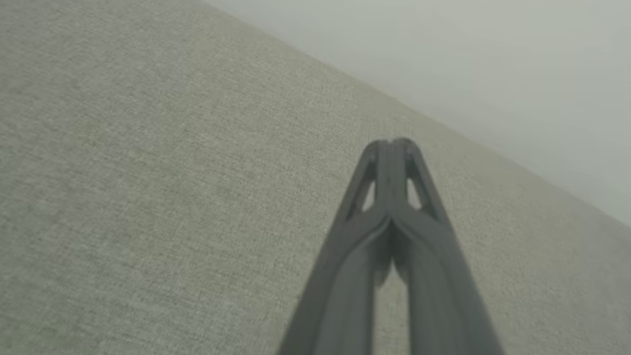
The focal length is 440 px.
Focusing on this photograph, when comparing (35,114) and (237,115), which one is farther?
(237,115)

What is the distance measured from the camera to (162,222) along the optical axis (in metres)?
0.231

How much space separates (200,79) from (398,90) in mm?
367

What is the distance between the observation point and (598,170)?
651mm

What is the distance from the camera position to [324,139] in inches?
12.83

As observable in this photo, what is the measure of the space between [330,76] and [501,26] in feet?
0.941

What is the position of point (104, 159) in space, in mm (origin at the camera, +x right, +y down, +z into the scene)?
(-103, -10, 243)

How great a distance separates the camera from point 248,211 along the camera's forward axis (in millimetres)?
254

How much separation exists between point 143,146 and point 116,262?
0.070 m

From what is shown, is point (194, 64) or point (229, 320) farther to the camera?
point (194, 64)

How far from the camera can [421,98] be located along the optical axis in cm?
62.3

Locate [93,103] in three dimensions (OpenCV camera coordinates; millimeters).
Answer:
(-120, -42, 265)

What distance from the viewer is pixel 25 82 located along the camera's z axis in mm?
258

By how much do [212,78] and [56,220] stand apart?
0.147 meters

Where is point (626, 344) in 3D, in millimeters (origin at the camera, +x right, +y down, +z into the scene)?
(230, 129, 300)

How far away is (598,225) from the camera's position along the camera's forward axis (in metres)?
0.423

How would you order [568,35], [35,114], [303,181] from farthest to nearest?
[568,35] > [303,181] > [35,114]

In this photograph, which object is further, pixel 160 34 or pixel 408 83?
pixel 408 83

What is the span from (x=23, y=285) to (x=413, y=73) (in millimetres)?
513

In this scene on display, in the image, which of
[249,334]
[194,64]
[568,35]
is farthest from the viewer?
[568,35]

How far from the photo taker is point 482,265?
296 millimetres

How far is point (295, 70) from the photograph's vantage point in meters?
0.387

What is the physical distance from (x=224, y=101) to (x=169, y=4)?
0.132 m
